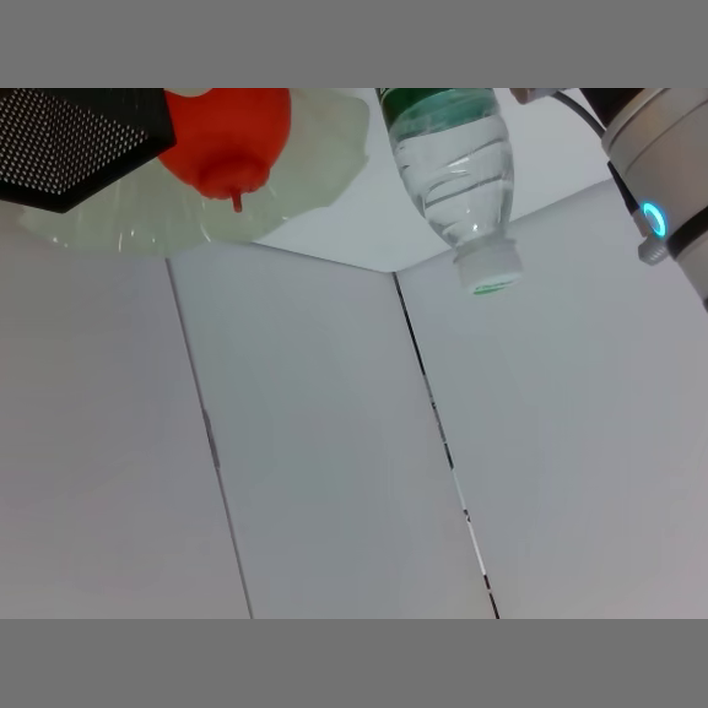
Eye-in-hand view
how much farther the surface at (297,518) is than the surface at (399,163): 0.24 m
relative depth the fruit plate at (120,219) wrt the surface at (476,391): -0.39 m
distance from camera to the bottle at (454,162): 0.38 m
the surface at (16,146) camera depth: 0.31 m
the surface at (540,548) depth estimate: 0.86 m
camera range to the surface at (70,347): 0.51 m
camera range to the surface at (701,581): 0.78 m
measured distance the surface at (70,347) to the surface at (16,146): 0.22 m
